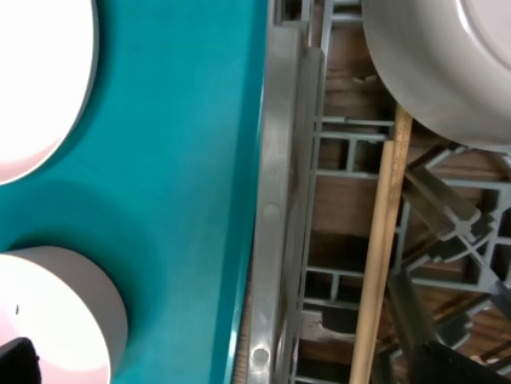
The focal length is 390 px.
### Where does the chopstick at column 372, row 279 sit, left or right, with respect to the gripper? Reply in plain English.
Right, that's it.

### Would a 0.061 metres advance of the TCP along its approach vector fall short of the chopstick at column 372, row 279?
yes

